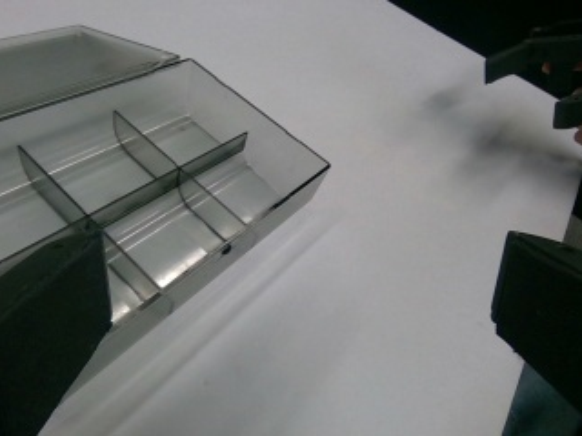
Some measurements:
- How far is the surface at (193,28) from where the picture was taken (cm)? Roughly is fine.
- About 38 centimetres from the camera.
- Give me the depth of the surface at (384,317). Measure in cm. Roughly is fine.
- Depth: 24 centimetres.
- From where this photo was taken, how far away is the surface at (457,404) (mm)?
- That's 215 millimetres.
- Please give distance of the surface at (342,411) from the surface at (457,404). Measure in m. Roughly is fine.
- I get 0.07 metres.
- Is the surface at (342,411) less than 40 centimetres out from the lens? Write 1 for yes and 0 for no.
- 1
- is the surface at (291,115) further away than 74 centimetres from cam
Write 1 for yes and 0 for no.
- 0
